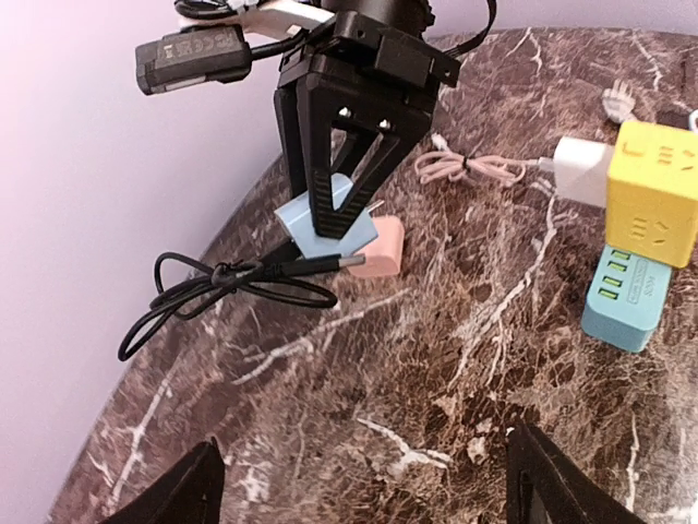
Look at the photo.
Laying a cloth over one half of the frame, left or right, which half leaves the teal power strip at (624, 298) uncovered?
Left
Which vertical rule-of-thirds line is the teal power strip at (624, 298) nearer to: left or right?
Right
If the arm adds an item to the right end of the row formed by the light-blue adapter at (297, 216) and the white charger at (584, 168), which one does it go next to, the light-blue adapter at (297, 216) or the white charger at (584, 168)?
The white charger
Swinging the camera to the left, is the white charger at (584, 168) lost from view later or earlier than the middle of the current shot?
Earlier
